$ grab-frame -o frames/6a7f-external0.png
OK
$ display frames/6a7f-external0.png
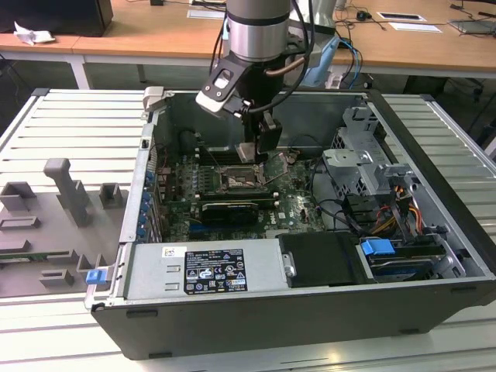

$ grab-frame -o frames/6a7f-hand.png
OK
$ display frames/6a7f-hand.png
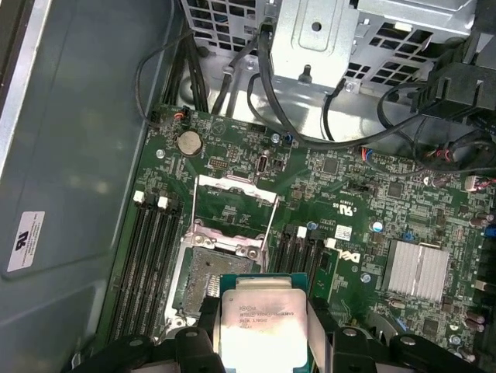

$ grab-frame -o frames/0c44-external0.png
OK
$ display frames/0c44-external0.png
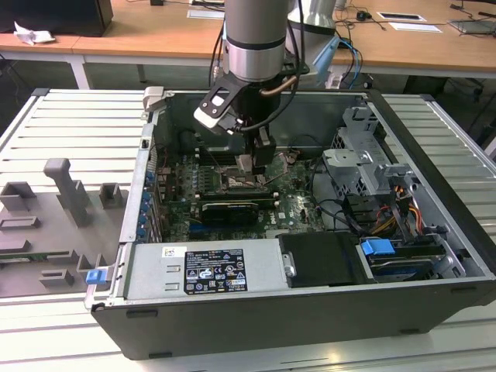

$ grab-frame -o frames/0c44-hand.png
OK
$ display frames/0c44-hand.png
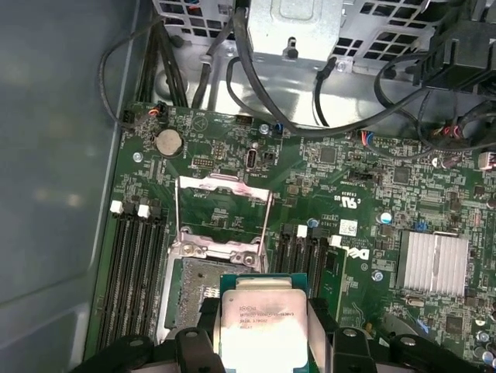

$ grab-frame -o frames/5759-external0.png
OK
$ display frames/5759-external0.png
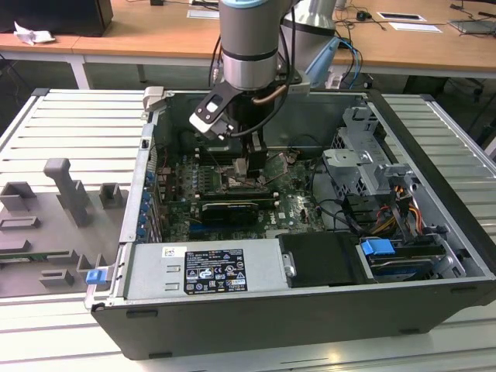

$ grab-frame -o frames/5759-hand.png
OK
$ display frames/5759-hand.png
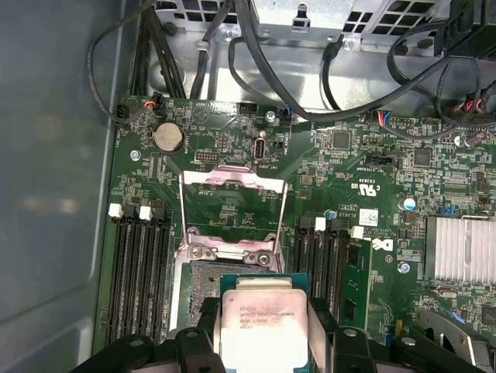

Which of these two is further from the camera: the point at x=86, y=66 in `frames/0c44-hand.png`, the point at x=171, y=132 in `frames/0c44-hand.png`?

point at x=171, y=132 in `frames/0c44-hand.png`

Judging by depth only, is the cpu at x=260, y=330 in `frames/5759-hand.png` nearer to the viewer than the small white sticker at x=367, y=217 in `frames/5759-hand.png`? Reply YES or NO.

YES

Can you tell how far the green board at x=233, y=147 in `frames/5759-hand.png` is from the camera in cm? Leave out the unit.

22.0

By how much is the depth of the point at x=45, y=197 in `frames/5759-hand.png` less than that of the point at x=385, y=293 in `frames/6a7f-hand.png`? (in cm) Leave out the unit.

10.0

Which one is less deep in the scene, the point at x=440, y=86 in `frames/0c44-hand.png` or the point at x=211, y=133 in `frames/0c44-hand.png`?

point at x=440, y=86 in `frames/0c44-hand.png`

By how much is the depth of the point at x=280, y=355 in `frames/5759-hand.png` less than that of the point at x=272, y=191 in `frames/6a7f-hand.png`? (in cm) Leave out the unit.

11.5

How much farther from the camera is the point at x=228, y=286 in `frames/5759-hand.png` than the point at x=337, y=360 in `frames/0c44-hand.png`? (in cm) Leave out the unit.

6.5

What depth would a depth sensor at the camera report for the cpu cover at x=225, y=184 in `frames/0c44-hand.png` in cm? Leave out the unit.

23.6

